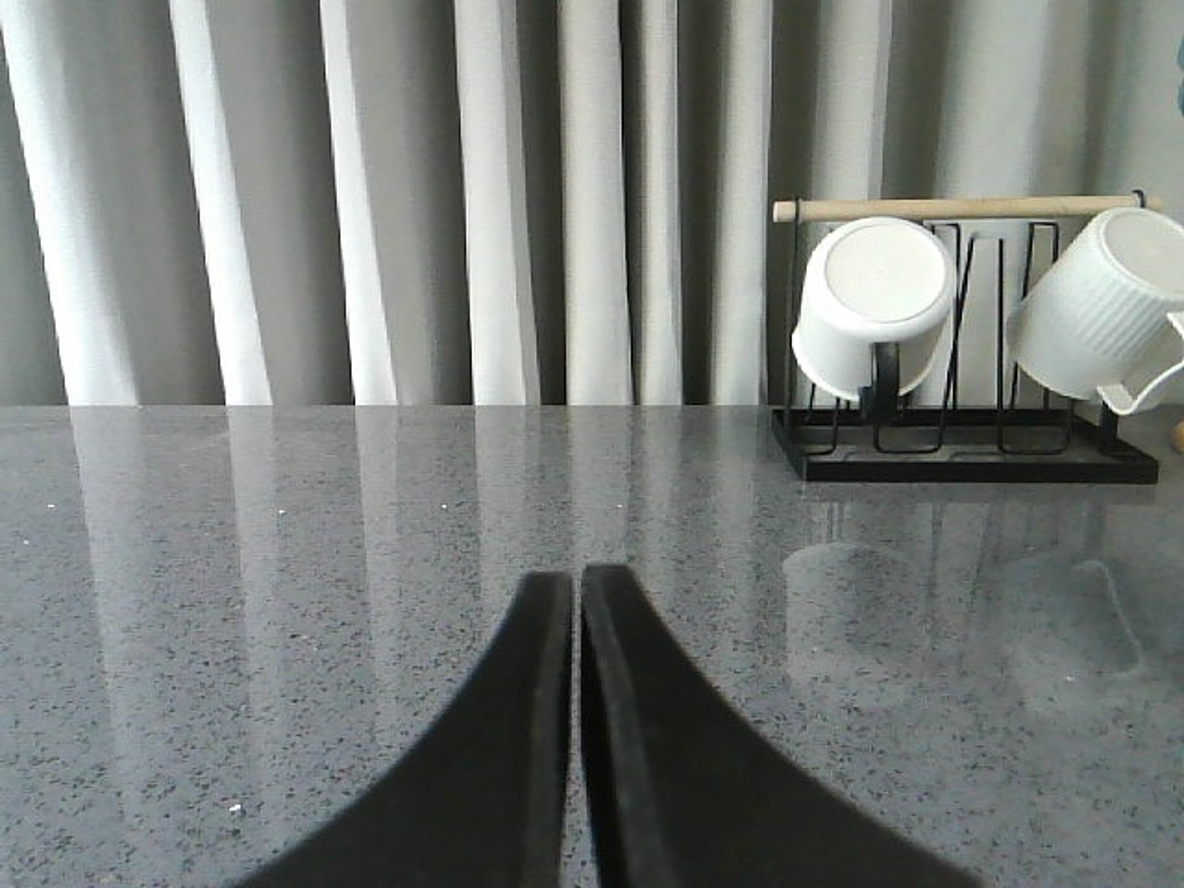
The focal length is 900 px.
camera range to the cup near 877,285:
22 inches
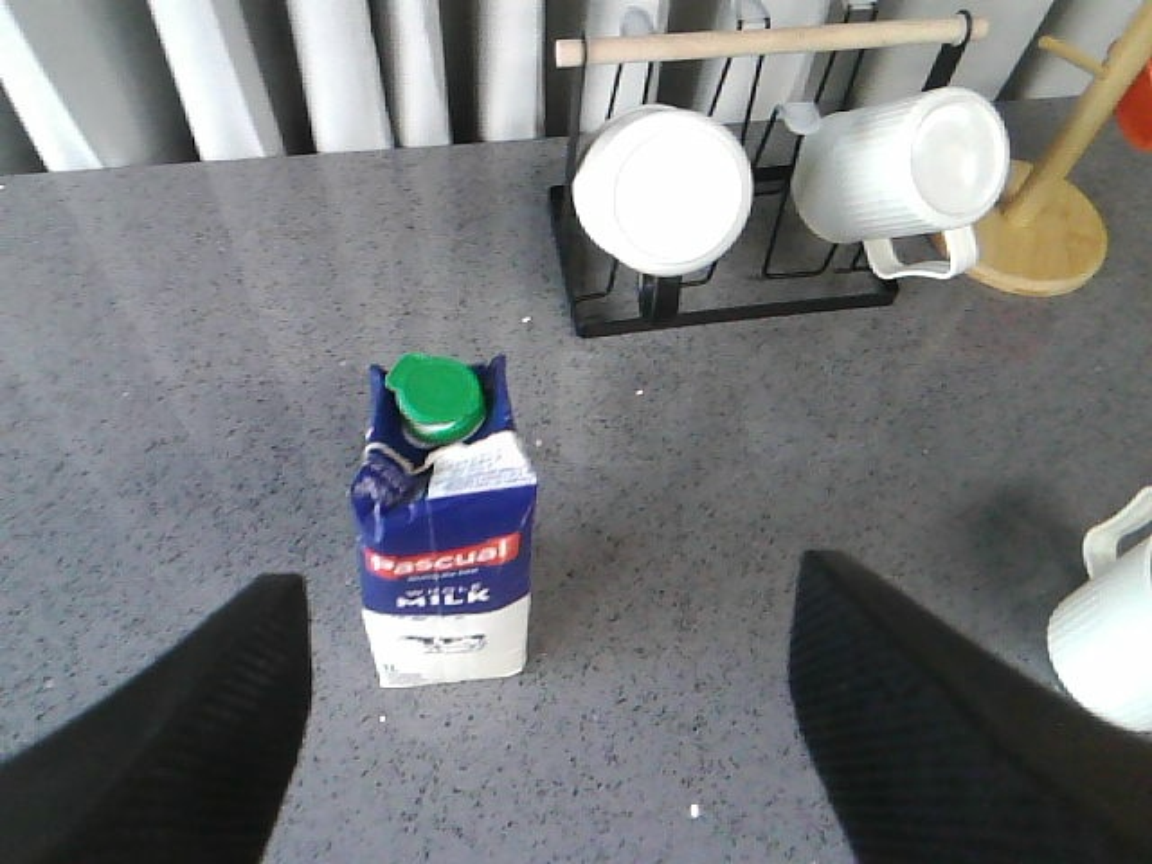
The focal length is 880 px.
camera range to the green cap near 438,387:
13 inches
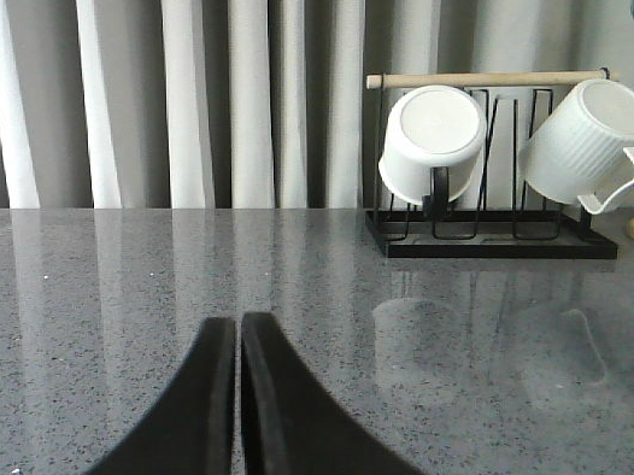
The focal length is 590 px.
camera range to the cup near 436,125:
22 inches
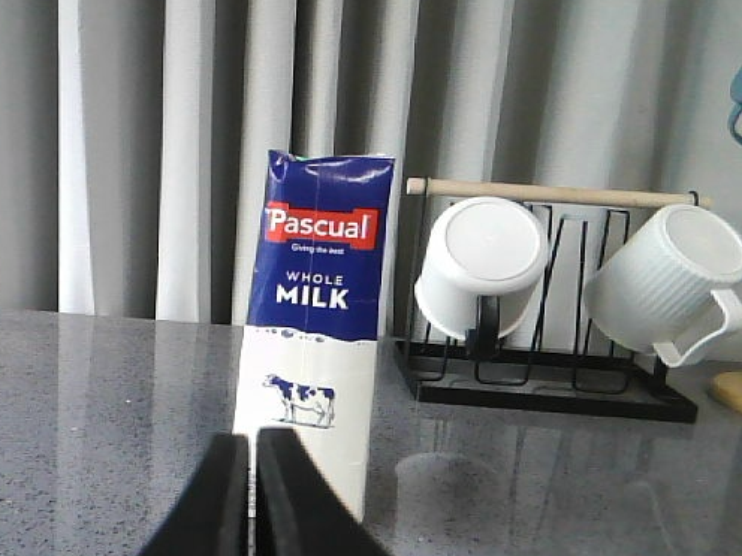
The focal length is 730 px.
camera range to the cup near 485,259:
22 inches
